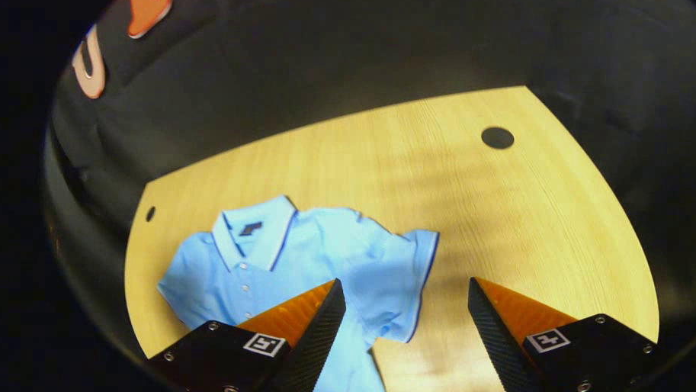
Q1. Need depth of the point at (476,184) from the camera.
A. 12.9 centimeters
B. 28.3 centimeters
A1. B

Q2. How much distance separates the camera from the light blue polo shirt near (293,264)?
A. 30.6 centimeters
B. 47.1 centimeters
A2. A

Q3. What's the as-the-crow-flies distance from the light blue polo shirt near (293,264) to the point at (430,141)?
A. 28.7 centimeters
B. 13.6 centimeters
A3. A

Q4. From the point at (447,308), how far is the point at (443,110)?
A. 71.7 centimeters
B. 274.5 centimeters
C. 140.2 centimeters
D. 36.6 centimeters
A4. D

